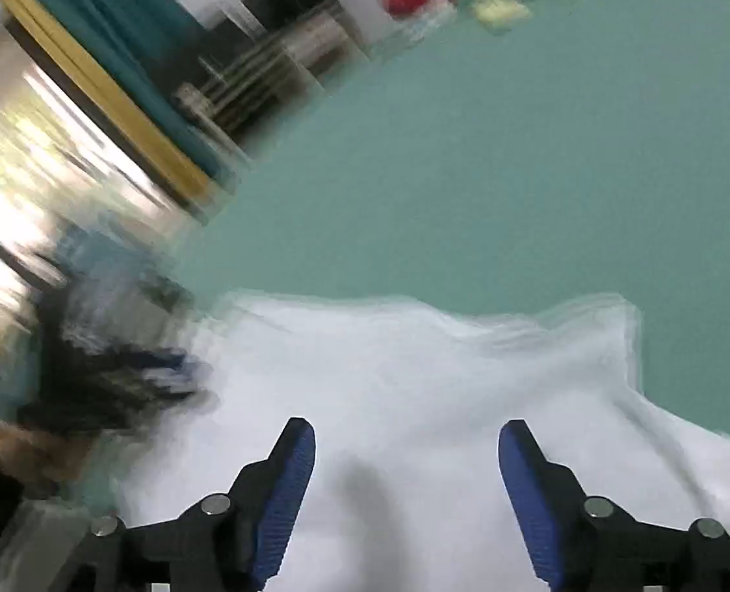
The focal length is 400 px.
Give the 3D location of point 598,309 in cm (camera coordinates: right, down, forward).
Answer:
(10.5, 0.4, 15.9)

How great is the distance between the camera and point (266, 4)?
1546 millimetres

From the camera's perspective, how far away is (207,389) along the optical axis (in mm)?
285

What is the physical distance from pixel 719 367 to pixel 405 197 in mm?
290

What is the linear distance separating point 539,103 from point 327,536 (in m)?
0.380

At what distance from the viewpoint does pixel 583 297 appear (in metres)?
0.171

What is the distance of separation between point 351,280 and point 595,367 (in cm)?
20.9

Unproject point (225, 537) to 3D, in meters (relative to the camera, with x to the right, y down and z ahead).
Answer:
(-0.031, 0.050, 0.070)

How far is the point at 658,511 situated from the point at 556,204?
0.615 ft

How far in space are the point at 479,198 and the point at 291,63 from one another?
1676 millimetres

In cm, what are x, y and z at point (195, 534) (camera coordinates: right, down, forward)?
(-3.7, 4.8, 6.7)

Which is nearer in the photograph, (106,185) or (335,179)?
(335,179)

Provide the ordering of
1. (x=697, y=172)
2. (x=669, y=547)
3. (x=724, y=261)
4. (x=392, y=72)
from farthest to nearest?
1. (x=392, y=72)
2. (x=697, y=172)
3. (x=724, y=261)
4. (x=669, y=547)

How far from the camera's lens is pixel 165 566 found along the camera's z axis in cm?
6.1

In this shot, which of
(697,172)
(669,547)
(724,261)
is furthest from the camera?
(697,172)

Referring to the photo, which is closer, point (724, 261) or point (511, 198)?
point (724, 261)

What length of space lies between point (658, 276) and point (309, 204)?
0.428m

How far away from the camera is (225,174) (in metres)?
1.588

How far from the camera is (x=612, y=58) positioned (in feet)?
0.975

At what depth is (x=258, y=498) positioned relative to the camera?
8.2cm

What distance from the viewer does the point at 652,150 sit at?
19.6 centimetres

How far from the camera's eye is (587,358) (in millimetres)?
146

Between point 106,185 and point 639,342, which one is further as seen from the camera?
point 106,185
